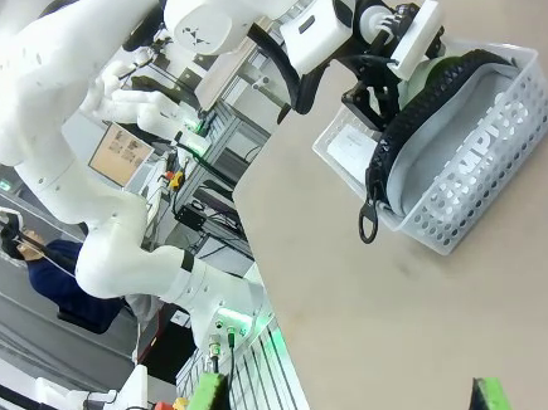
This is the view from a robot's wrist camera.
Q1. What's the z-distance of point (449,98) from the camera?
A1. roughly 39.5 cm

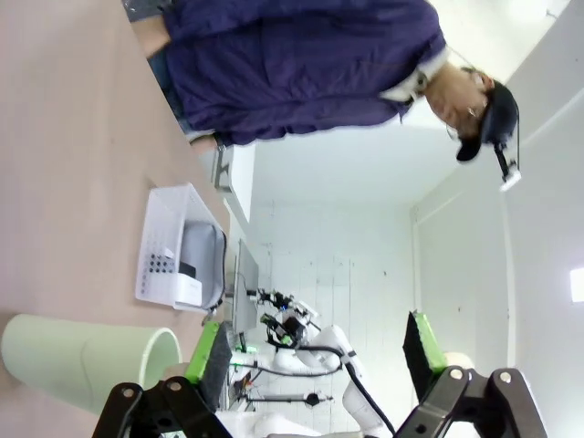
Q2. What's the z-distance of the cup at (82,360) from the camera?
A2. roughly 19.1 cm

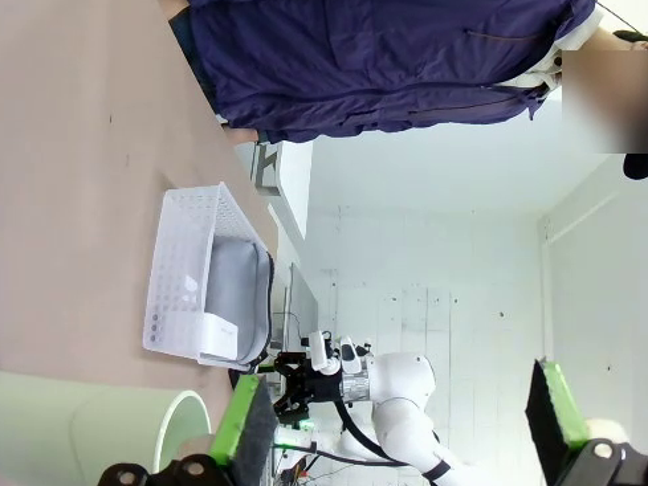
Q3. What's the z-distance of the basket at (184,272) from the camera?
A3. roughly 53.6 cm

